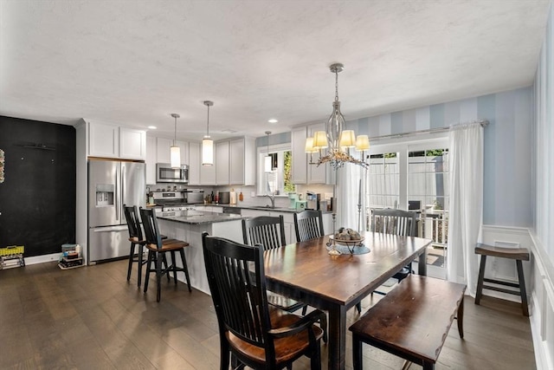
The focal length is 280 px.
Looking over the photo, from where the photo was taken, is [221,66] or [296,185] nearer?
[221,66]

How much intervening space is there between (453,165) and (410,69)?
4.92ft

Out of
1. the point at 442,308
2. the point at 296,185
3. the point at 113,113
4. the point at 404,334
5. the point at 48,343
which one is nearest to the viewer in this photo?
the point at 404,334

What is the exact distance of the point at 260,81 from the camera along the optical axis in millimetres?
2963

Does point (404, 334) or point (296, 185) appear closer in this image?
point (404, 334)

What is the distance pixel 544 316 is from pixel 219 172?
5900 millimetres

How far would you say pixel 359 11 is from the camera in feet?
5.84

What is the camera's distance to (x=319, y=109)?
4.03m

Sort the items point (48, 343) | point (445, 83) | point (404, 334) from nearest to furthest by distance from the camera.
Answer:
point (404, 334)
point (48, 343)
point (445, 83)

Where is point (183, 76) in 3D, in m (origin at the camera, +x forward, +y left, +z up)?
(2.80, 0.96, 1.10)

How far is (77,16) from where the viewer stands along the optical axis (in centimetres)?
183

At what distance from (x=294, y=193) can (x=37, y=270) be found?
14.1 ft

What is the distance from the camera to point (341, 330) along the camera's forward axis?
1.38 meters

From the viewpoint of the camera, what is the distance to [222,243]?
1.36 metres

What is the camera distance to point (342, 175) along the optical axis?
178 inches

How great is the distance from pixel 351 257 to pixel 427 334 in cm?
66

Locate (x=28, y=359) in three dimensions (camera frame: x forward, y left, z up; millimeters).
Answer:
(2066, 1870, -1307)

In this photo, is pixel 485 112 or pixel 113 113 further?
pixel 113 113

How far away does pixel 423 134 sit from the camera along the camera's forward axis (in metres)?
3.82

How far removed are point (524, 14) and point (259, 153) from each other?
4.84 metres

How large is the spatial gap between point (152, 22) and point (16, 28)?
39.9 inches

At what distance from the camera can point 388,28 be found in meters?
1.96

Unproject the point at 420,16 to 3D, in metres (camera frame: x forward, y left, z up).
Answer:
(1.83, -0.95, 1.12)
